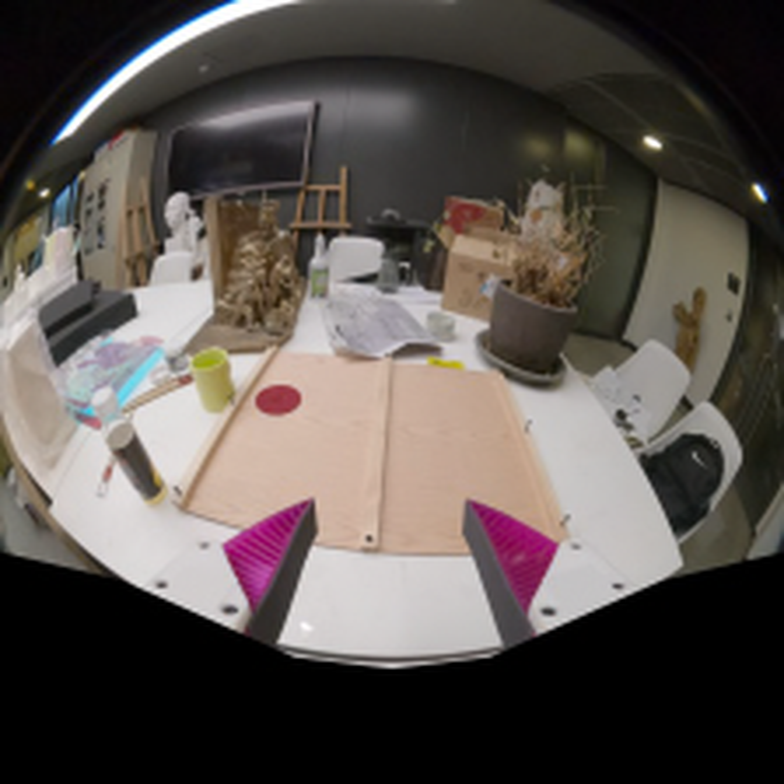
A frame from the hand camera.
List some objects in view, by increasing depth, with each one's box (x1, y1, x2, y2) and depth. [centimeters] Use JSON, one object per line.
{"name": "yellow-green cup", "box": [192, 346, 234, 413], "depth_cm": 47.0}
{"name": "wooden board", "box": [182, 354, 567, 556], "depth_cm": 48.6}
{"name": "red round disc", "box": [256, 385, 301, 416], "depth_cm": 56.1}
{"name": "gray plant pot", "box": [490, 284, 578, 374], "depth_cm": 67.0}
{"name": "newspaper sheet", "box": [322, 287, 441, 357], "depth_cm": 89.2}
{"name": "spray bottle", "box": [308, 234, 329, 298], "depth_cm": 94.0}
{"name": "cardboard box", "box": [441, 234, 511, 322], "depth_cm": 94.3}
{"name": "white chair", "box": [150, 252, 192, 287], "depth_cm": 154.7}
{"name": "white chair", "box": [326, 238, 385, 284], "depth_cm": 179.4}
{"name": "cardboard box", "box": [438, 196, 504, 248], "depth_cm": 190.9}

